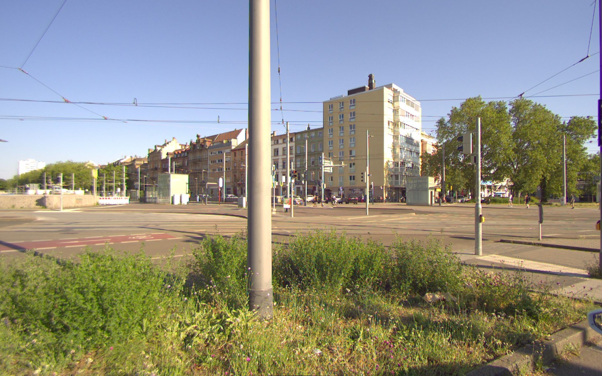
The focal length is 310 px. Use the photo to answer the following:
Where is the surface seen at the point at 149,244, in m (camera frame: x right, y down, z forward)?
(-4.51, 1.53, 9.03)

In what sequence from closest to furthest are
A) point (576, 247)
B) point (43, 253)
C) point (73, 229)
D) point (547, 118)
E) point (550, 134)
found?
1. point (43, 253)
2. point (576, 247)
3. point (73, 229)
4. point (550, 134)
5. point (547, 118)

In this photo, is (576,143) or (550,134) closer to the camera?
(550,134)

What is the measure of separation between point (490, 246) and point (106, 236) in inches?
488

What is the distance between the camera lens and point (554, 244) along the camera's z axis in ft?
30.4

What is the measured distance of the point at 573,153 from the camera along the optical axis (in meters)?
56.8

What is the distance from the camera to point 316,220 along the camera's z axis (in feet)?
56.0

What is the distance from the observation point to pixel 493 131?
5314cm

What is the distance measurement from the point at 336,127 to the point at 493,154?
103 feet

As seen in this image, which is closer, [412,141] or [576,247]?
[576,247]

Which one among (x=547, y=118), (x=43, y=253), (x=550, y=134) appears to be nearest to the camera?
(x=43, y=253)

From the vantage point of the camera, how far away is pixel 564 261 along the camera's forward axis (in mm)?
6863

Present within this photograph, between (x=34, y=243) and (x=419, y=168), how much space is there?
63336 millimetres

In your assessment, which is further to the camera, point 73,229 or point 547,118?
point 547,118

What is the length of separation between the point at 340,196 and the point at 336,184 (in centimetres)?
337

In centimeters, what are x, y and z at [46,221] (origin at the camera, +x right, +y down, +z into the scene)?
(-1323, 155, 1589)

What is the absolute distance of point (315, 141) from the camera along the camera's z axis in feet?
245

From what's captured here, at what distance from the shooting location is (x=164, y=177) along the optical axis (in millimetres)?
43633

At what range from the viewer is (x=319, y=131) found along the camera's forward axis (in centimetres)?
7664

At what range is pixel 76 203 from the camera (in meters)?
35.9

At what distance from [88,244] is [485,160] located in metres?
74.6

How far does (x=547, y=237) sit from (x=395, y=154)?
5820cm

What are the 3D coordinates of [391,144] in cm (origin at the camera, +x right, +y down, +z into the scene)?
(1892, -940, 6627)
